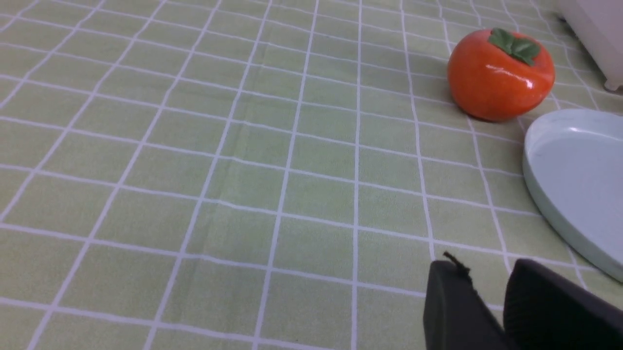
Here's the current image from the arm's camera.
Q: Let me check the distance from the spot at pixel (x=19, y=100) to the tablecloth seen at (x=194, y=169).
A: I get 4.9 inches.
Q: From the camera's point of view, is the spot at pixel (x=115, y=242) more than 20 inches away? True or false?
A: False.
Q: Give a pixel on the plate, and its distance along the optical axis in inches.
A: (x=579, y=169), 12.6 inches
